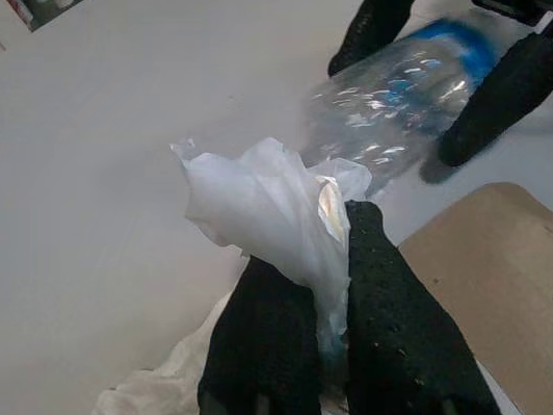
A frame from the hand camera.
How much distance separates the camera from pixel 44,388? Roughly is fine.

About 0.20 meters

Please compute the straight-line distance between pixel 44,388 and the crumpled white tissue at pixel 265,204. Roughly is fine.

About 0.19 meters

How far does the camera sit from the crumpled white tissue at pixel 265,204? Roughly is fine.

About 0.06 meters

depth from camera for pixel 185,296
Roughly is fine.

About 0.20 meters

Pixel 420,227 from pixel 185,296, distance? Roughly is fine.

About 0.11 meters

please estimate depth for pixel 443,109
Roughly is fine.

About 0.19 meters

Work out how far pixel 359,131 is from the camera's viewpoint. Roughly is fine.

About 0.20 meters

